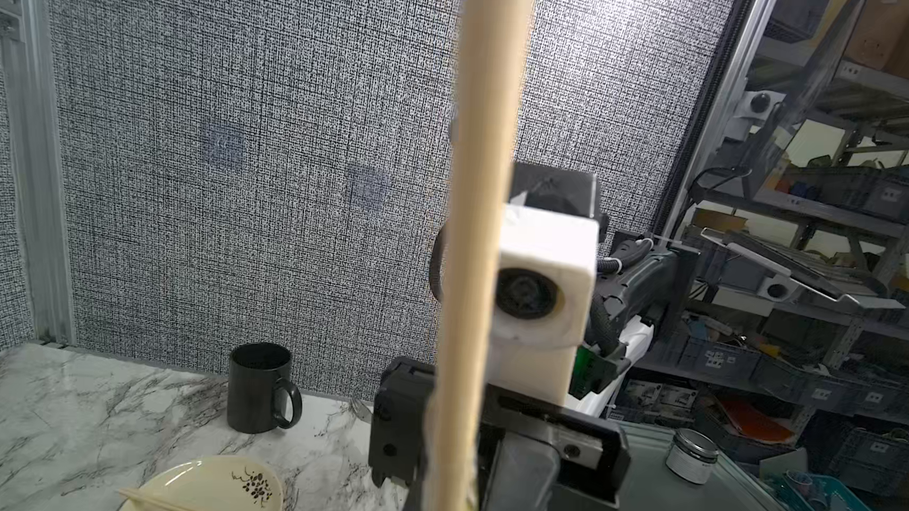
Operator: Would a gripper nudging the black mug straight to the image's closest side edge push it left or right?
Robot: left
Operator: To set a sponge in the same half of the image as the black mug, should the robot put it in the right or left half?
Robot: left
